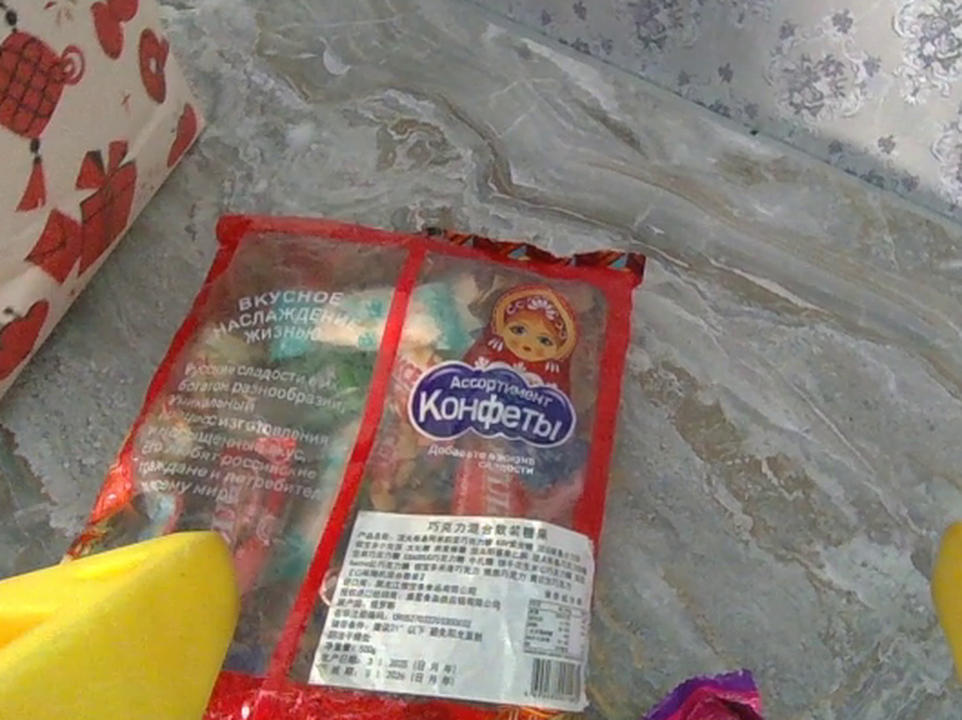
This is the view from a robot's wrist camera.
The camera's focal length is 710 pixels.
If a right-to-left scan line sweeps across the photo, does it pass the gripper after or before the purple packet seen at x=724, y=700?
After.
With x set to the large red packet seen at x=380, y=410's center column, would img[:, :x] contain the purple packet seen at x=724, y=700's center?
No.
Zoomed in at the top of this image and scrolling down, which of the large red packet seen at x=380, y=410 or the purple packet seen at x=724, y=700 comes into view first?
The large red packet.
